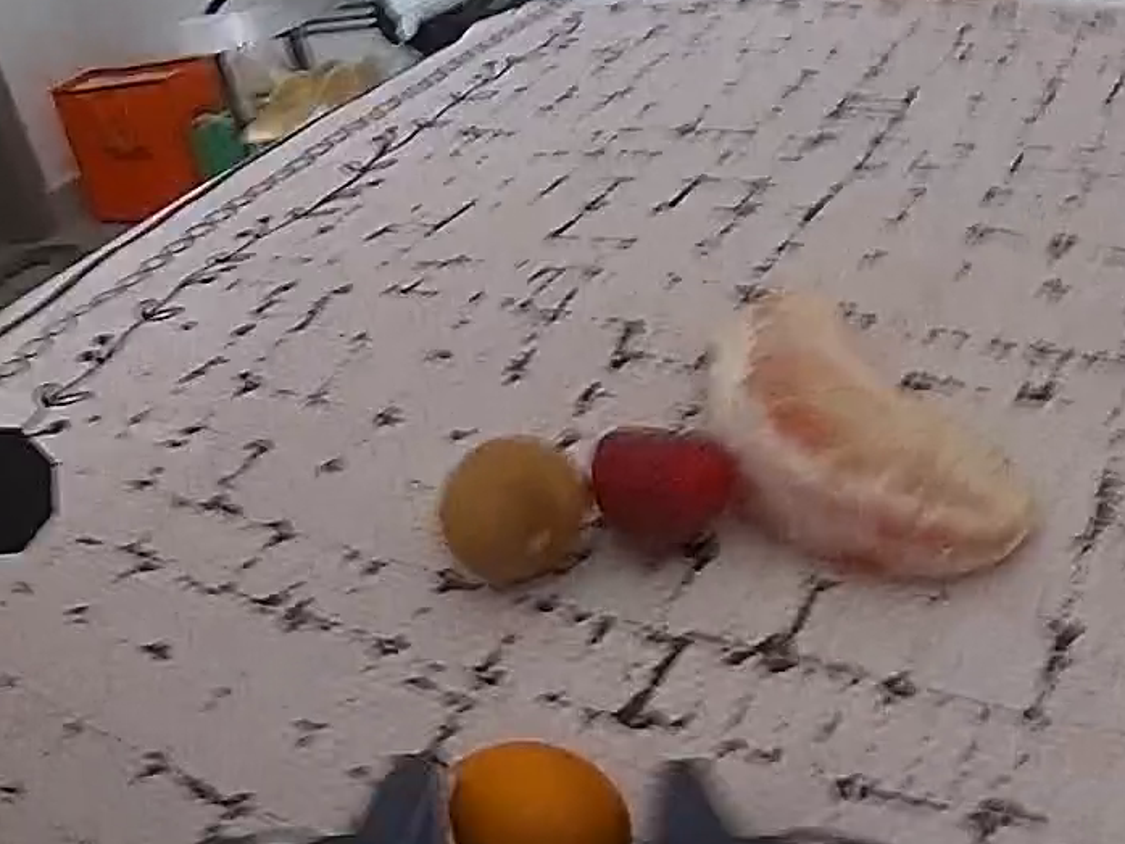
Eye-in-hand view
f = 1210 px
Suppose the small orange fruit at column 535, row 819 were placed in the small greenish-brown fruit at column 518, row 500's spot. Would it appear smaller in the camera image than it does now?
Yes

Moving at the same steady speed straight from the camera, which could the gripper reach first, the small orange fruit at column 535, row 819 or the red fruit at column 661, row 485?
The small orange fruit

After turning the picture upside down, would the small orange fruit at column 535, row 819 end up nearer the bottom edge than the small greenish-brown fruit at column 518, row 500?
No

